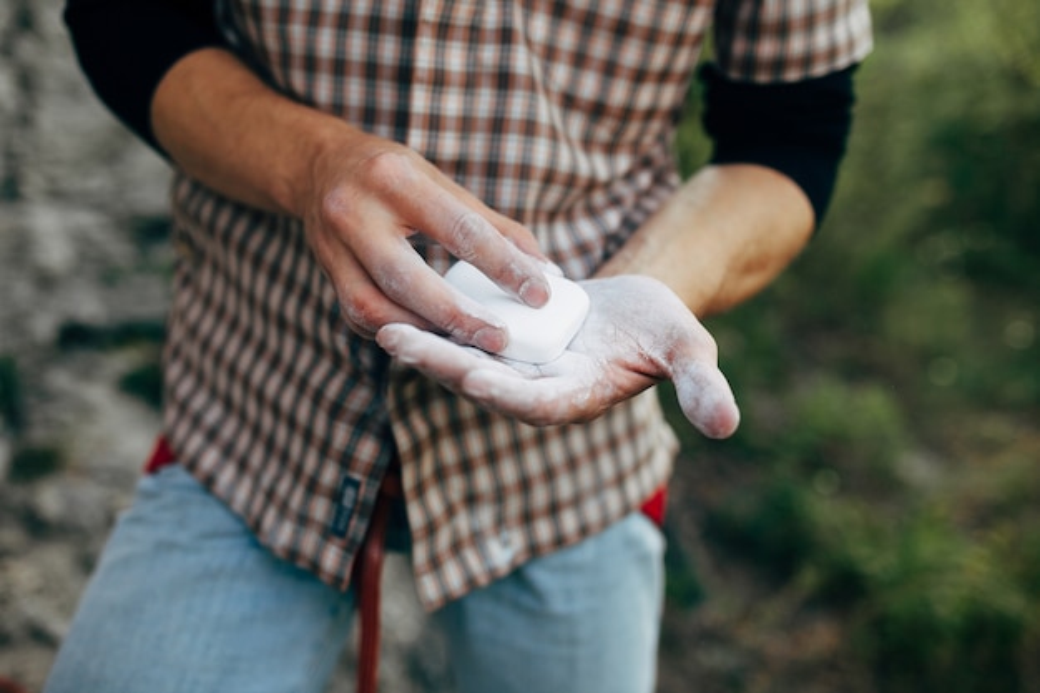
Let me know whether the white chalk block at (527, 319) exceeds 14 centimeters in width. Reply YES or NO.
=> NO
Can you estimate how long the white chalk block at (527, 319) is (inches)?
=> Estimated 4 inches.
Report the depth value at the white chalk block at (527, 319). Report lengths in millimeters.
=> 811 millimeters, roughly.
